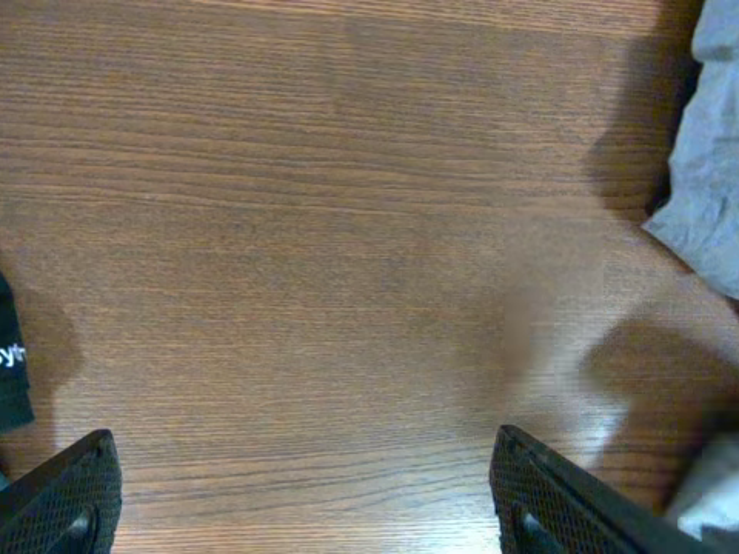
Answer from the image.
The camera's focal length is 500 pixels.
The lateral move that lines the hand up with the grey cloth @ (727, 223) is 24.0 cm right.
In the pointing direction, the distance still to close between the jaws and the grey cloth @ (727, 223) is 19.9 cm.
